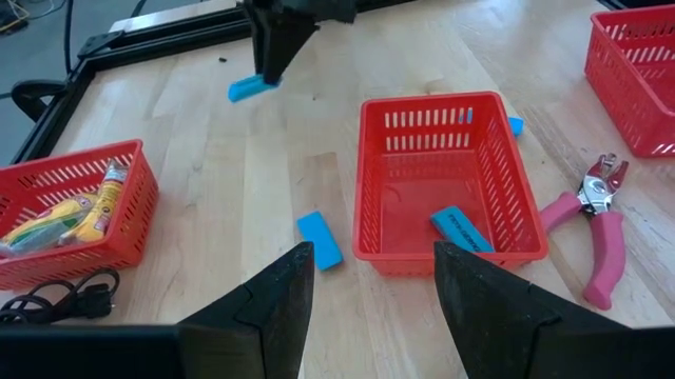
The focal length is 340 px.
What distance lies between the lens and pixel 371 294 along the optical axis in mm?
251

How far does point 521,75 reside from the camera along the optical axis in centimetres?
37.9

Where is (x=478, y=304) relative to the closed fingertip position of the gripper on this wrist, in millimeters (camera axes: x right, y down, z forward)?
(21, 6, -32)

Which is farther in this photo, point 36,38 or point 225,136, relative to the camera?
point 36,38

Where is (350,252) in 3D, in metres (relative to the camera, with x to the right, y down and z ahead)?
(0.008, 0.047, 0.275)

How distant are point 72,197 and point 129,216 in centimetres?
7.7

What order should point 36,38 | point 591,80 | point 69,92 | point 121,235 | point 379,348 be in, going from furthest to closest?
point 36,38, point 69,92, point 591,80, point 121,235, point 379,348

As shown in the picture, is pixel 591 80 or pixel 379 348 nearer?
pixel 379 348

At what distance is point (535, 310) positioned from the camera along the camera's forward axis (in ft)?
0.207

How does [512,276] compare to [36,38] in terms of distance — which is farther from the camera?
[36,38]

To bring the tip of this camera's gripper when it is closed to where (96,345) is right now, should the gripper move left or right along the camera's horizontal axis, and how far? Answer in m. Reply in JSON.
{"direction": "left", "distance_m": 0.036}

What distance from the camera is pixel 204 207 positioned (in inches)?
12.92

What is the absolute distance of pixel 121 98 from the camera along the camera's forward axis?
1.558 ft

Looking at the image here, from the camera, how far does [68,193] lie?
341 mm

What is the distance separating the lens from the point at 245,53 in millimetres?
502

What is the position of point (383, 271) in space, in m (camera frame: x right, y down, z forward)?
(0.032, 0.057, 0.251)

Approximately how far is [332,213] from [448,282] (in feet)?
0.697

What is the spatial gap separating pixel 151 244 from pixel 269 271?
279mm

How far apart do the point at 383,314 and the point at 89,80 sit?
0.559 meters

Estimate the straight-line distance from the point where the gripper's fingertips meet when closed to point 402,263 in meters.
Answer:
0.127

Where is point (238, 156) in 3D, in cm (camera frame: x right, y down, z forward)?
(-10.9, -4.0, 36.5)

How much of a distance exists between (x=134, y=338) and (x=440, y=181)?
29.1cm

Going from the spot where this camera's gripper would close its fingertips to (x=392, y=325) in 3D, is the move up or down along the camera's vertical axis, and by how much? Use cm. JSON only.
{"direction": "down", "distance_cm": 7.2}

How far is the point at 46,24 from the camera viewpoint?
10.005ft

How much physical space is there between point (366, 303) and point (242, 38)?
46.3 cm

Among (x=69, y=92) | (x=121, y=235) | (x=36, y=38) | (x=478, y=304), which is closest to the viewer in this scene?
(x=478, y=304)

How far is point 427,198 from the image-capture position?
0.966 ft
